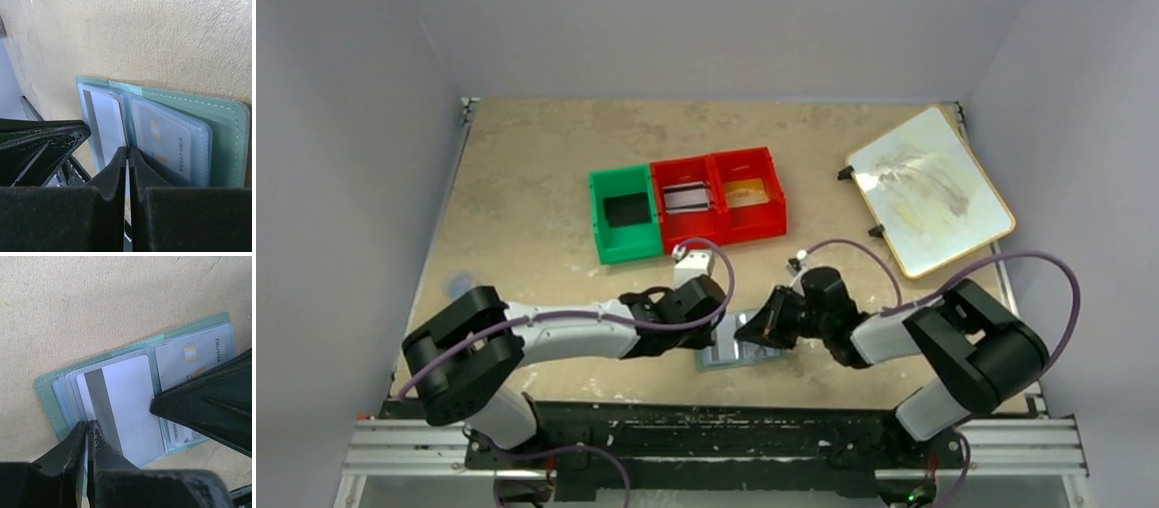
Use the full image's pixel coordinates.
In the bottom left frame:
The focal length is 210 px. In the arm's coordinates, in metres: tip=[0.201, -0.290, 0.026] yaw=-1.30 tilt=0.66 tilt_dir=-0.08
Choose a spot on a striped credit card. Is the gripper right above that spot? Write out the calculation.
Striped credit card: at (129, 399)
Going straight down, the gripper lands at: (83, 418)
Gap right in the picture ≈ 0.033 m
Gap up in the picture ≈ 0.015 m
Picture right, in the arm's axes = (cos(yaw), sin(yaw)) = (cos(-1.30), sin(-1.30)) = (0.267, -0.964)
Picture up, in the arm's axes = (-sin(yaw), cos(yaw)) = (0.964, 0.267)
Move = gap right * picture right + gap up * picture up = 0.033 * (0.267, -0.964) + 0.015 * (0.964, 0.267) = (0.023, -0.028) m
Goal = tip + move = (0.201, -0.290) + (0.023, -0.028) = (0.224, -0.318) m
Distance to move = sqrt(0.023^2 + (-0.028)^2) = 0.036 m
Lined up (within 0.02 m)? 0.036 >= 0.02, so no
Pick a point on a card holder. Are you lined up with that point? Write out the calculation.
Card holder: at (44, 398)
Going straight down, the gripper lands at: (83, 418)
Gap right in the picture ≈ -0.027 m
Gap up in the picture ≈ 0.017 m
Picture right, in the arm's axes = (cos(yaw), sin(yaw)) = (cos(-1.30), sin(-1.30)) = (0.267, -0.964)
Picture up, in the arm's axes = (-sin(yaw), cos(yaw)) = (0.964, 0.267)
Move = gap right * picture right + gap up * picture up = -0.027 * (0.267, -0.964) + 0.017 * (0.964, 0.267) = (0.009, 0.031) m
Goal = tip + move = (0.201, -0.290) + (0.009, 0.031) = (0.210, -0.259) m
Distance to move = sqrt(0.009^2 + 0.031^2) = 0.032 m
Lined up (within 0.02 m)? 0.032 >= 0.02, so no
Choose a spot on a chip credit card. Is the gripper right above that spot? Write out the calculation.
Chip credit card: at (191, 365)
Going straight down, the gripper lands at: (83, 418)
Gap right in the picture ≈ 0.085 m
Gap up in the picture ≈ 0.039 m
Picture right, in the arm's axes = (cos(yaw), sin(yaw)) = (cos(-1.30), sin(-1.30)) = (0.267, -0.964)
Picture up, in the arm's axes = (-sin(yaw), cos(yaw)) = (0.964, 0.267)
Move = gap right * picture right + gap up * picture up = 0.085 * (0.267, -0.964) + 0.039 * (0.964, 0.267) = (0.060, -0.072) m
Goal = tip + move = (0.201, -0.290) + (0.060, -0.072) = (0.261, -0.362) m
Distance to move = sqrt(0.060^2 + (-0.072)^2) = 0.094 m
Lined up (within 0.02 m)? 0.094 >= 0.02, so no
